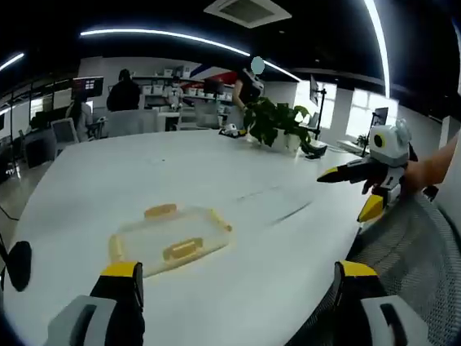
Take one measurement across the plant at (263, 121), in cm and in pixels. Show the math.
Actual size ≈ 27.0 cm
Edges: (243, 123), (295, 120)
Apparent size = sqrt((295 - 243)^2 + (123 - 120)^2) = 52 px
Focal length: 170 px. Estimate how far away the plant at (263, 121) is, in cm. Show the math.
Depth = focal length * actual size / apparent size = 170 * 27.0 / 52 = 88.3 cm
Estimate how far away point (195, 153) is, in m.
0.687
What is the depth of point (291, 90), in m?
5.832
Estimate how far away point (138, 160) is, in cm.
52.3
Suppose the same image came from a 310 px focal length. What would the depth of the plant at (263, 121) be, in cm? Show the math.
Depth = focal length * actual size / apparent size = 310 * 27.0 / 52 = 161.0 cm
